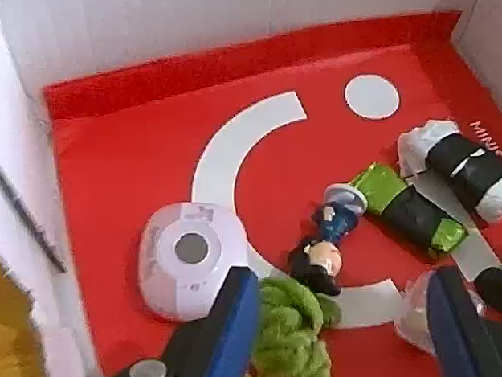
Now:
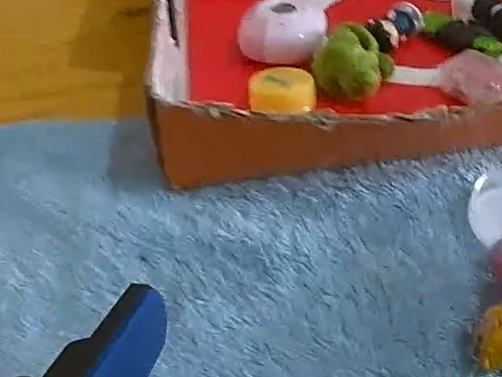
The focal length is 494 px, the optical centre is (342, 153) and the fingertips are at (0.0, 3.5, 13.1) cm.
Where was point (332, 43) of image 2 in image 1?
[265, 322]
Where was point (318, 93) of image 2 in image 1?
out of view
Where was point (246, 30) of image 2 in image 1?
[150, 287]
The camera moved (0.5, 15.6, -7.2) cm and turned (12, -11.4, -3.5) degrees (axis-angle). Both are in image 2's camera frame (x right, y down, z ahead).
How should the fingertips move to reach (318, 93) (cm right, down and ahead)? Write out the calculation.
Match in image 1: out of view, so can't triangulate
Depth ≈ 23.8 cm
Right of the camera = (x - centre x) * depth / focal length = (318 - 342) * 23.8 / 494 = -1.2 cm
Down from the camera = (y - centre y) * depth / focal length = (93 - 153) * 23.8 / 494 = -2.9 cm
From the fingertips = (right, down, depth) - fingertips = (-1.2, -2.9, 23.8) - (0.0, 3.5, 13.1) = (-1.2, -6.4, 10.7) cm
Is that point where the fingertips would close? no
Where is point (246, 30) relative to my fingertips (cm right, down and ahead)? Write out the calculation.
Match in image 1: (150, 287)
Lens distortion: large, but it has little effect on this depth
With the camera's turn undone = (150, 287) rotated by (-12, 11.4, 3.5) degrees = (235, 385)
Shift in y = 385 - 30 = 355 px
Pixels from centre = 385 - 153 = 232 px
Depth = (focal length * move down - pixels from centre * move ahead) / shift = (494 * 15.6 - 232 * (-7.2)) / 355 = (7706.4 - (-1670.4)) / 355 = 9376.8 / 355 = 26.4 cm
Right of the camera ≈ -5.3 cm
Down from the camera ≈ -6.8 cm
From the fingertips = (right, down, depth) - fingertips = (-5.3, -6.8, 26.4) - (0.0, 3.5, 13.1) = (-5.3, -10.3, 13.3) cm
Is that point where the fingertips would close? no
